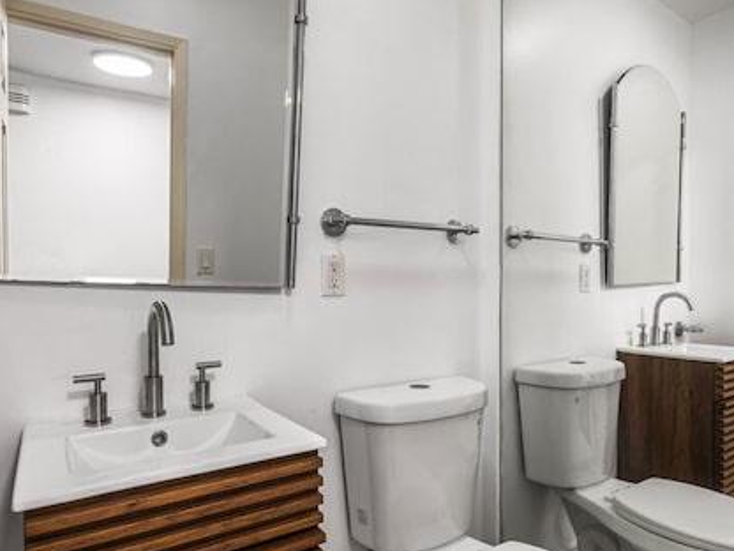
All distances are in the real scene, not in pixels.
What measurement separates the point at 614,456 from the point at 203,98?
151 cm

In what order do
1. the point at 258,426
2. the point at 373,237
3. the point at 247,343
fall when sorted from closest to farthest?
1. the point at 258,426
2. the point at 247,343
3. the point at 373,237

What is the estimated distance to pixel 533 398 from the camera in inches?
65.7

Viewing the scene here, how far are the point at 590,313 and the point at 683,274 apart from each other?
28cm

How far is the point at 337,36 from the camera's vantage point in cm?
144

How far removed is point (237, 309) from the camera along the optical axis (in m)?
1.26

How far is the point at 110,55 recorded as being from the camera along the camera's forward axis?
3.77 ft

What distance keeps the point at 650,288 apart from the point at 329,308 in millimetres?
922

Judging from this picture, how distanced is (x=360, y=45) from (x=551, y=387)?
1.19 metres

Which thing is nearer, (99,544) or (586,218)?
(99,544)

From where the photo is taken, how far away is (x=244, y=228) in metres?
1.29

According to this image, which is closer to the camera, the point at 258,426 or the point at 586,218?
the point at 258,426

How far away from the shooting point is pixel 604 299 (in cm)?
158

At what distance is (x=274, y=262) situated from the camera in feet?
4.34

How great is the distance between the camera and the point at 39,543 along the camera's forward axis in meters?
0.71

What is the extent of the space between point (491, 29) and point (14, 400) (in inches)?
69.2

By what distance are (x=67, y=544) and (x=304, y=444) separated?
388 mm

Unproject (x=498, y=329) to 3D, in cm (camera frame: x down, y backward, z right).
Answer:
(19, -177, 46)

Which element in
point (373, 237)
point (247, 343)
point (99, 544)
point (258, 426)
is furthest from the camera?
point (373, 237)

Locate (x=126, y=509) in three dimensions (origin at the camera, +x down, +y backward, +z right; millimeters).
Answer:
(356, -763, -366)

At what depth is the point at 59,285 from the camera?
3.47 ft

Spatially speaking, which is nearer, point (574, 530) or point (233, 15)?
point (233, 15)

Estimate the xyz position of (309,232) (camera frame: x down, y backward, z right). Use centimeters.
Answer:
(-12, -139, -16)
